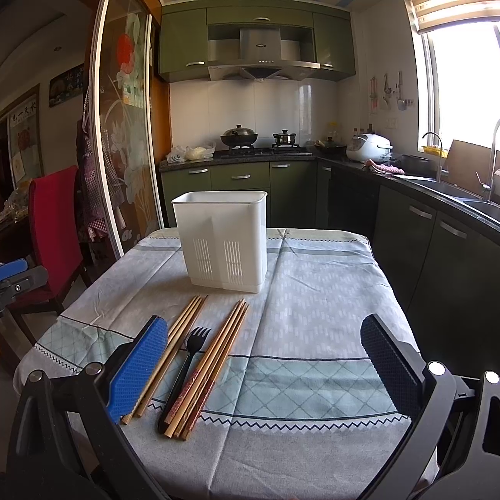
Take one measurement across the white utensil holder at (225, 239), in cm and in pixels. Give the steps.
Real size: about 16.7 cm
Edge pixels: (217, 289), (220, 190)
Apparent size = sqrt((220 - 217)^2 + (289 - 190)^2) = 99 px
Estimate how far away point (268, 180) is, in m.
1.84
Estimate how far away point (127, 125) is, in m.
1.08
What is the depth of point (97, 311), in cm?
34.9
